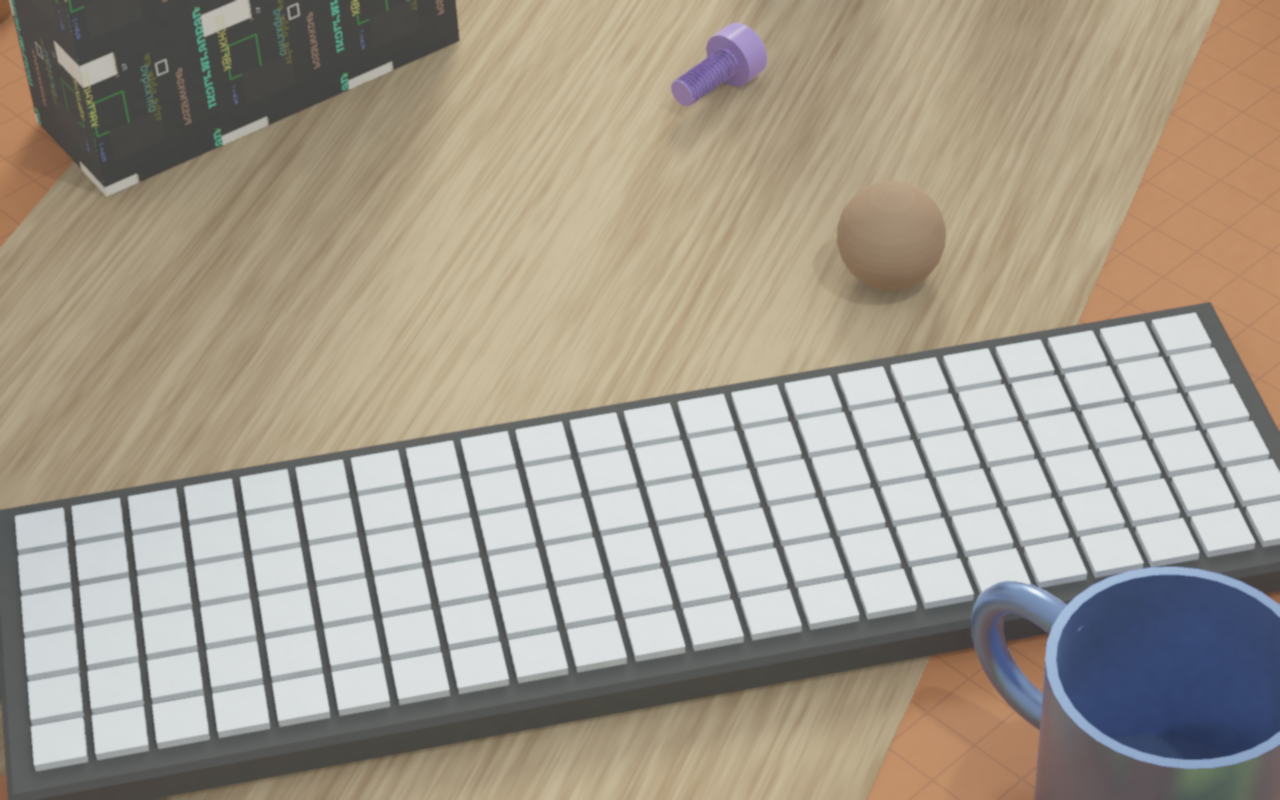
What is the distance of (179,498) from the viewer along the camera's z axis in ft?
3.30

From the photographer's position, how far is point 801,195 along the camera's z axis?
113.1 cm

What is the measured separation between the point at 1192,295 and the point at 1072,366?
0.08 metres

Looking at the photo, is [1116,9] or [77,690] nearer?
[77,690]

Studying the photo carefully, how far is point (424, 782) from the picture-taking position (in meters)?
0.93

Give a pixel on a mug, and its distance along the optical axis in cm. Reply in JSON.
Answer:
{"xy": [1145, 686], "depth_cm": 91.1}

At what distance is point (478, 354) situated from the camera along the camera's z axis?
3.520 feet

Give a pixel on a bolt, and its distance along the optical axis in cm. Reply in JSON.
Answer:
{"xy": [723, 64], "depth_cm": 116.8}

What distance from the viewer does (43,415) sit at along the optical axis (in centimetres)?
105.9

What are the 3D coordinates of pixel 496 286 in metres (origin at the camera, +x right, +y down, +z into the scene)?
(-0.053, -0.042, 1.100)

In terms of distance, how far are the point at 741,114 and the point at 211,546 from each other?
12.02 inches

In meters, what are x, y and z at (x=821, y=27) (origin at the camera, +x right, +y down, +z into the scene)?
(0.074, -0.152, 1.209)

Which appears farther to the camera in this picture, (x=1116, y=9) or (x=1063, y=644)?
(x=1116, y=9)

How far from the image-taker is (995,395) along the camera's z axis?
1022mm

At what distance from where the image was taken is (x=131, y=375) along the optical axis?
3.517ft

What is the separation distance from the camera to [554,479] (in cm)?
100.1

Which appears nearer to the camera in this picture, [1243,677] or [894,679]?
[1243,677]

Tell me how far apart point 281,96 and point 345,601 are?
281 mm

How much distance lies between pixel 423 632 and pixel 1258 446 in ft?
0.94
